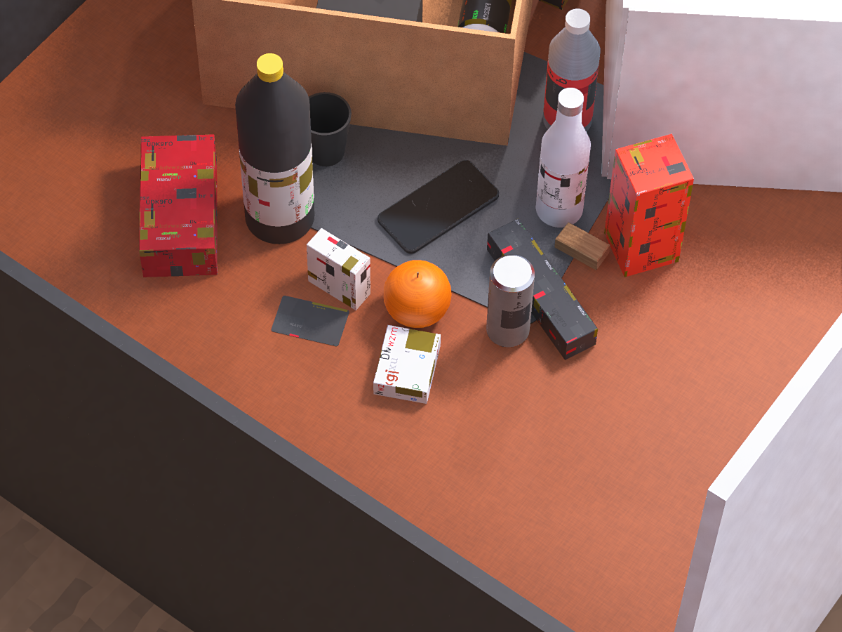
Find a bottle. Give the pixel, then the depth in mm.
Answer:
(563, 163), 2971 mm

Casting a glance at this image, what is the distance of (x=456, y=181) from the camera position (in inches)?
122.59

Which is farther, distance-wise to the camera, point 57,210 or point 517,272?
point 57,210

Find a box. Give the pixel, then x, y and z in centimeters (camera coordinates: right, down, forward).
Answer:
(407, 364), at (-1.6, 5.8, 295.0)

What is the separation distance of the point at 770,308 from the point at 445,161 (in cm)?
45.6

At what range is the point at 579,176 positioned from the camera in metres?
3.00

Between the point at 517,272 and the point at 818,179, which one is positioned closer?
the point at 517,272

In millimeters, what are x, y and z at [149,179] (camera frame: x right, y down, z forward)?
(-338, -170, 3049)

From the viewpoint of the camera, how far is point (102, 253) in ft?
10.05

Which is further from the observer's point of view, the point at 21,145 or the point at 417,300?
the point at 21,145

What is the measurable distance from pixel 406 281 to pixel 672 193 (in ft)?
1.10

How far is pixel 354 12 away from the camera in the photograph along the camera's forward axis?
10.335 feet

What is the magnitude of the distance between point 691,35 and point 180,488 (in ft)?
2.77

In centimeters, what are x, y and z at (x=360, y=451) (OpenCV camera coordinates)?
(-7.2, 16.2, 291.8)

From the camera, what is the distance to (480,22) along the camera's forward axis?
3.18m

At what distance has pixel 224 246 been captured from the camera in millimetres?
3071

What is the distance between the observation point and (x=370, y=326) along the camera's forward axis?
3011 mm

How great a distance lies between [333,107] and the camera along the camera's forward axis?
122.39 inches
